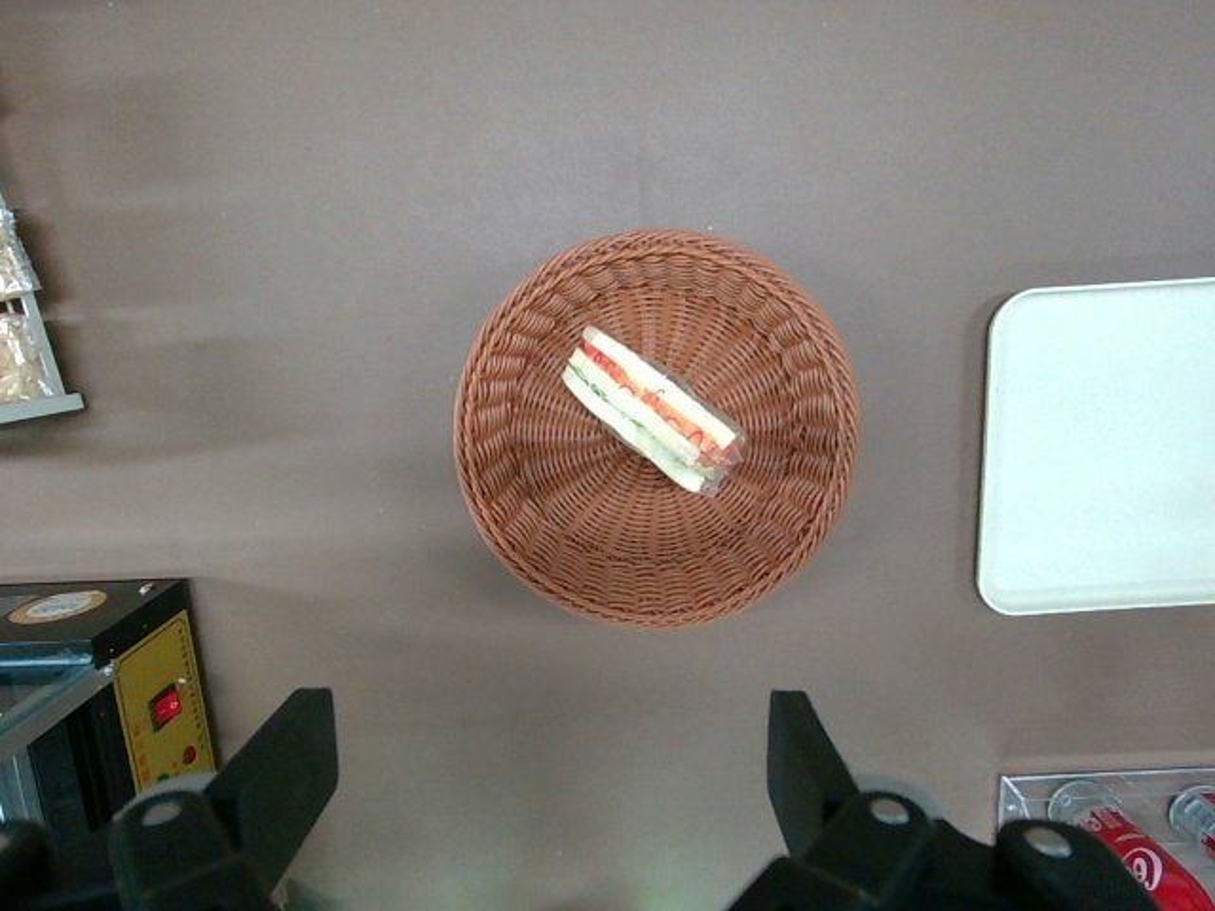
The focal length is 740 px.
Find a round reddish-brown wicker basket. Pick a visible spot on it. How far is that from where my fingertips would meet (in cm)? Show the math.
Where the fingertips would meet: at (558, 701), depth ~ 16.3 cm
Round reddish-brown wicker basket: at (513, 494), depth ~ 57.6 cm
Forward = object depth - fingertip depth = 57.6 - 16.3 = 41.3 cm
Right of the fingertips ~ -6.5 cm
Down from the fingertips ~ -3.0 cm
Distance = sqrt(forward**2 + right**2 + down**2) = sqrt(41.3**2 + (-6.5)**2 + (-3.0)**2) = 41.9 cm
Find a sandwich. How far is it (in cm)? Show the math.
Pixel: (652, 410)
Edges: (626, 441), (674, 379)
Span in pixels = sqrt((674 - 626)**2 + (441 - 379)**2) = 78 px
Actual span ~ 5.1 cm
Depth = focal length * actual span / span in pixels = 740 * 5.1 / 78 = 48.4 cm
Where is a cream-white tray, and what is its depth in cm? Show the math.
Pixel: (1102, 446)
Edges: (1095, 285), (1095, 610)
Span in pixels = 610 - 285 = 325 px
Actual span ~ 26.8 cm
Depth = focal length * actual span / span in pixels = 740 * 26.8 / 325 = 61.0 cm
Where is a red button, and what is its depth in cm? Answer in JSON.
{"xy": [168, 706], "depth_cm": 58.9}
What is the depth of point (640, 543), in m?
0.598
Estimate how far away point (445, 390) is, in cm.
58.4
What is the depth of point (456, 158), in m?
0.544
